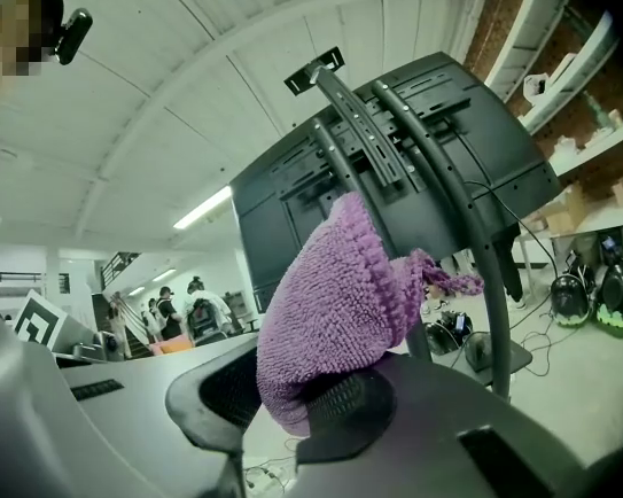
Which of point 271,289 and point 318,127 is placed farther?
point 271,289

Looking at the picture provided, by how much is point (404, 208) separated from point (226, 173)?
254.3cm

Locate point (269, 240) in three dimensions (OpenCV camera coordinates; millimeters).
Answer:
(-166, -34, 665)

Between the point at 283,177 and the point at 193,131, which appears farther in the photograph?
the point at 193,131

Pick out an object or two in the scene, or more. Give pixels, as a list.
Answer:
- stand (465,215)
- cloth (339,295)

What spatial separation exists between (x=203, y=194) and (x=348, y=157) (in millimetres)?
2764

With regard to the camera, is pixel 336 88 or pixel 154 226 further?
pixel 154 226

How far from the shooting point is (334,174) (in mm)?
495

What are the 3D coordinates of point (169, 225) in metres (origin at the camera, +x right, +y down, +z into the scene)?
(-2.709, -0.457, 2.658)

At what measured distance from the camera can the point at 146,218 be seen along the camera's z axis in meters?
2.133

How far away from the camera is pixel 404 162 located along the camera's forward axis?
1.300 ft

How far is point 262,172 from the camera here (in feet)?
2.327

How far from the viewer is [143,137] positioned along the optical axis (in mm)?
1081

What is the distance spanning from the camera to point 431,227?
0.405 m

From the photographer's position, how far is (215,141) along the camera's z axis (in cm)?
165.2

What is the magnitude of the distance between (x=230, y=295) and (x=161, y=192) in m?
2.877

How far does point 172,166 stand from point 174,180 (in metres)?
0.269

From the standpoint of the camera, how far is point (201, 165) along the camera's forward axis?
186.9 cm
